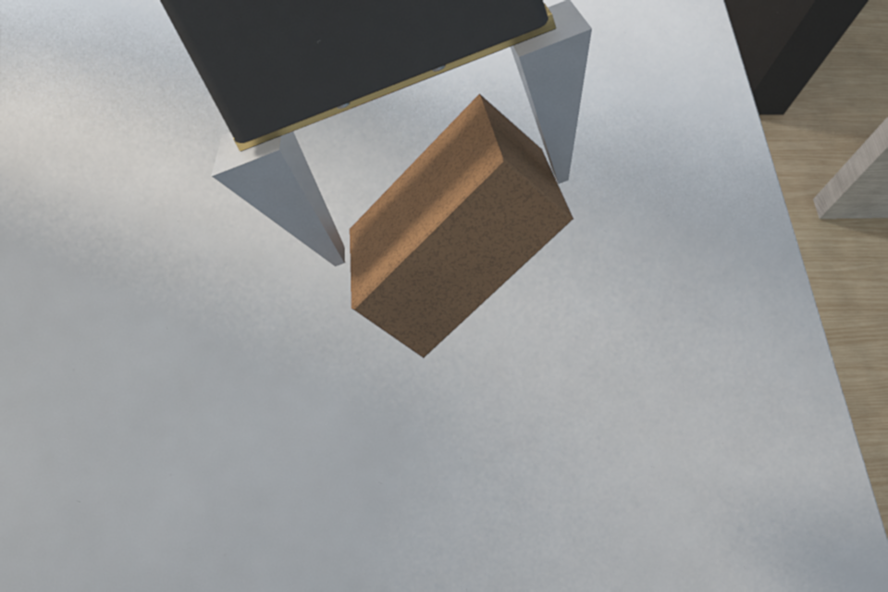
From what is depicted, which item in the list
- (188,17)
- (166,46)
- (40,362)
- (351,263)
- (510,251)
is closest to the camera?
(188,17)

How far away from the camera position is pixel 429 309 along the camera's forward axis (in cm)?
33.8

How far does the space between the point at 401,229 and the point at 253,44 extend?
85 millimetres

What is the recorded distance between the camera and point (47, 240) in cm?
52.7

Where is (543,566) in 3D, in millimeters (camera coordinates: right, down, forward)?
(51, 140, 484)

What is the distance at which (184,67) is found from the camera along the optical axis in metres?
0.59

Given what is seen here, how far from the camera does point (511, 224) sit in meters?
0.32

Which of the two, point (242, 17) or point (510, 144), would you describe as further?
point (510, 144)

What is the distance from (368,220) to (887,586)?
1.160 ft

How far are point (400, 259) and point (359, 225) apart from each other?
0.190 ft

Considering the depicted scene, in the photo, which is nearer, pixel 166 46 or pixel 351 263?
pixel 351 263

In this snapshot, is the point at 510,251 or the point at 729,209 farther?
the point at 729,209

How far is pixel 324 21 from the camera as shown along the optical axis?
11.50 inches

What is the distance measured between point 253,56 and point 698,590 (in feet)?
1.17

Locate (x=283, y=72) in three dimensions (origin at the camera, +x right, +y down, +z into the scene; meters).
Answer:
(-0.051, -0.072, 0.300)

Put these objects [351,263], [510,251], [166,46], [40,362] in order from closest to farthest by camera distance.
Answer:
[510,251] < [351,263] < [40,362] < [166,46]

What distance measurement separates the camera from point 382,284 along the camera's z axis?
0.33m

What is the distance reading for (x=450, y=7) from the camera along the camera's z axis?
29.4 cm

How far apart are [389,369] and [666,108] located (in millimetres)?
273

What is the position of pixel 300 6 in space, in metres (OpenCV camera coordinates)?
(-0.044, -0.090, 0.289)

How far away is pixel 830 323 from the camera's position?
1.64 metres

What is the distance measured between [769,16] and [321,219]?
5.178 feet

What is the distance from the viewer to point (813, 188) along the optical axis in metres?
1.77
